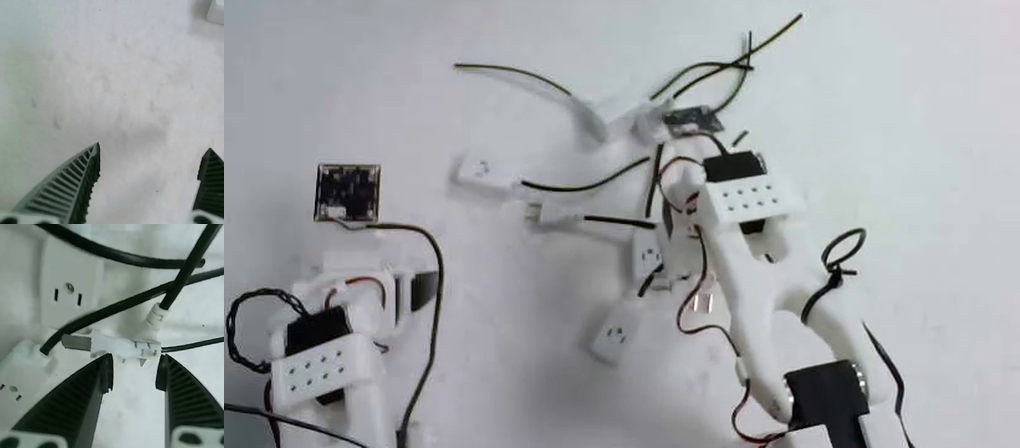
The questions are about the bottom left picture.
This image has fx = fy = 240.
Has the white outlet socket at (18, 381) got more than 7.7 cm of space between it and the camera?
yes
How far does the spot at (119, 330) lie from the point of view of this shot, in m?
0.151
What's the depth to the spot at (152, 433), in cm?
19.2
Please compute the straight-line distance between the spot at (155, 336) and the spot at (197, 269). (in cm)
4.7
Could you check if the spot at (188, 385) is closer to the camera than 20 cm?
yes
